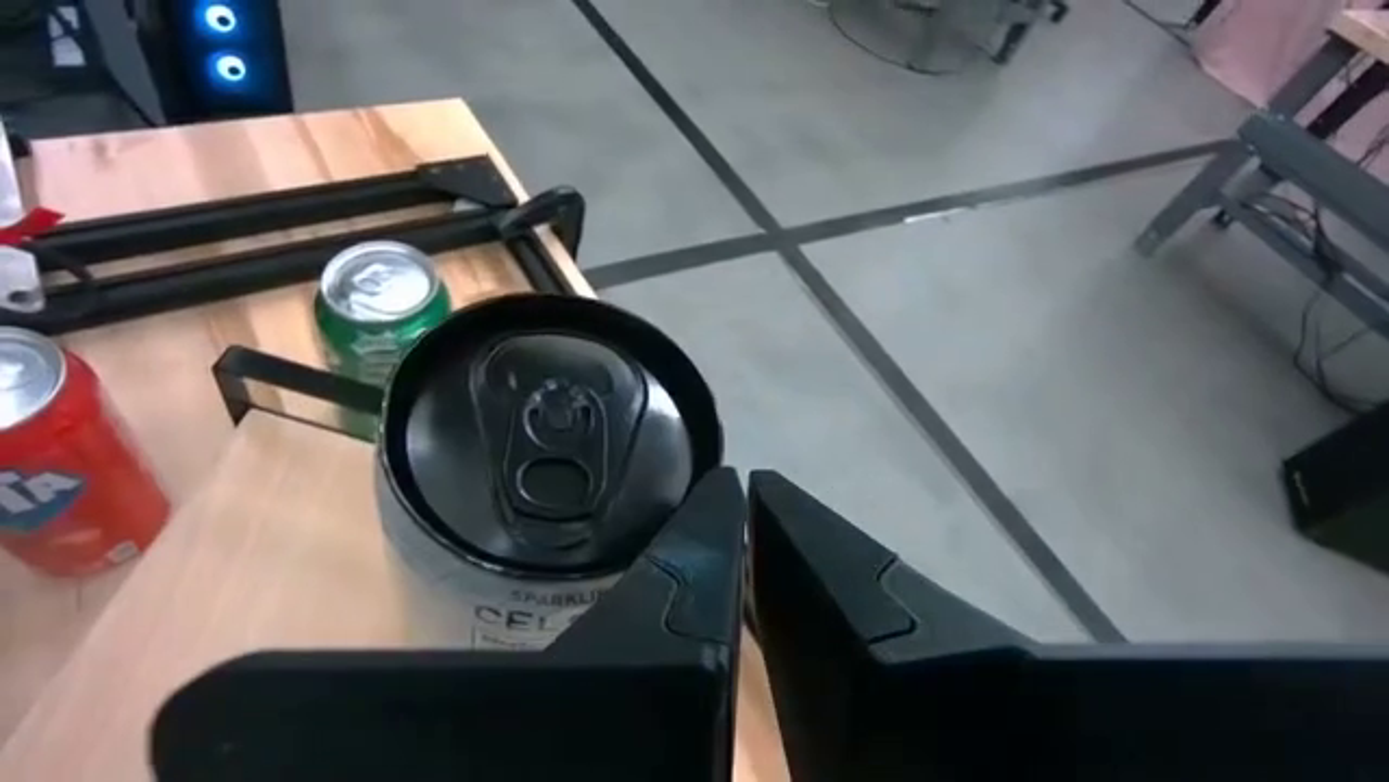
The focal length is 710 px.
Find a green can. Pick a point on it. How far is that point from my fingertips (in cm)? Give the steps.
Where the fingertips would meet: at (759, 504), depth ≈ 10.9 cm
Green can: at (383, 294), depth ≈ 34.2 cm
Ahead = object depth − fingertip depth = 34.2 − 10.9 = 23.3 cm
Right of the fingertips ≈ -16.0 cm
Down from the fingertips ≈ -6.2 cm
Total distance = √(ahead² + right² + down²) = √(23.3² + (-16.0)² + (-6.2)²) = 28.9 cm
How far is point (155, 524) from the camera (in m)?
0.35
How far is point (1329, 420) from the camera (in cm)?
210.0
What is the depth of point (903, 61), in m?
2.92
